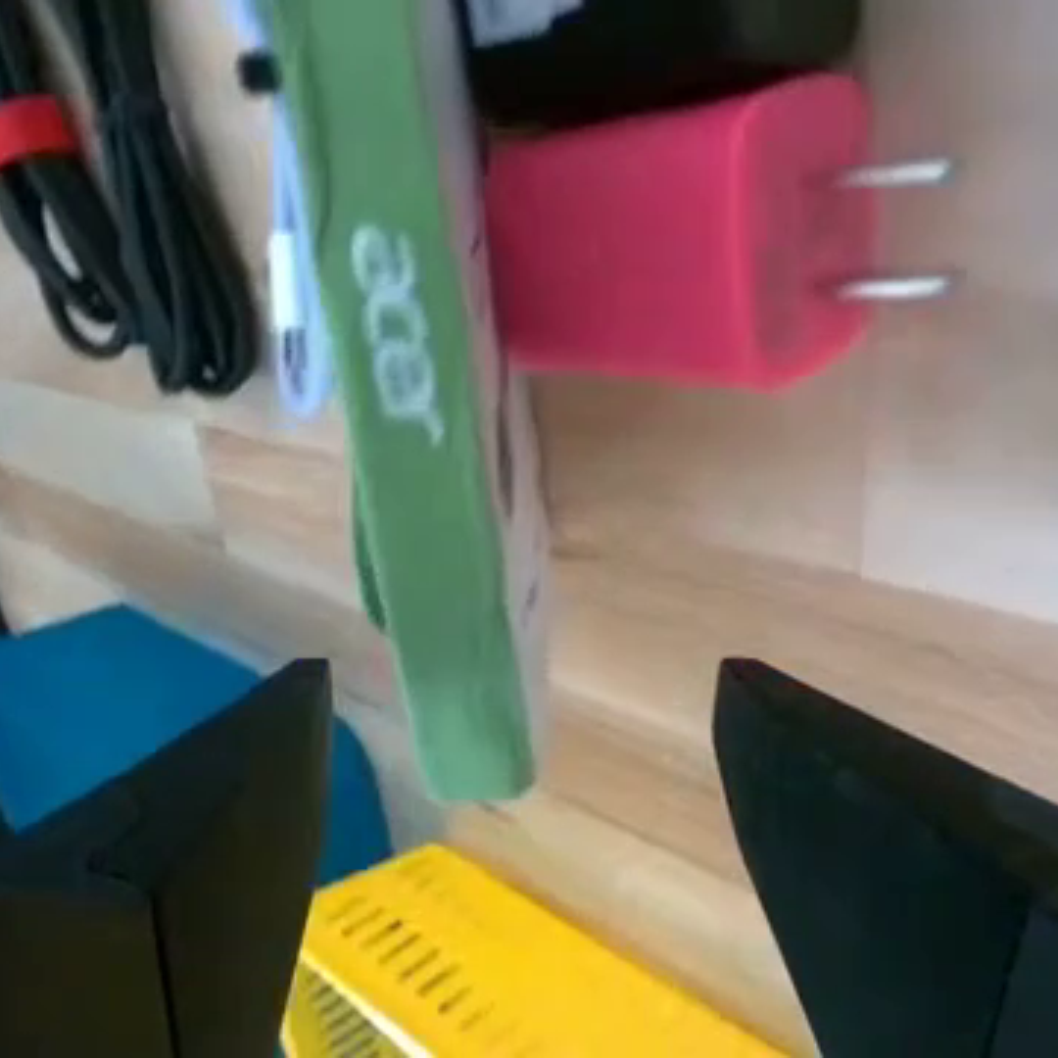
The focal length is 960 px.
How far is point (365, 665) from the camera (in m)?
0.272
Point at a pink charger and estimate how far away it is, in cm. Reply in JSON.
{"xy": [680, 227], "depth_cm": 10.8}
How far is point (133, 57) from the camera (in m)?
0.217
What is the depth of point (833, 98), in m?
0.112
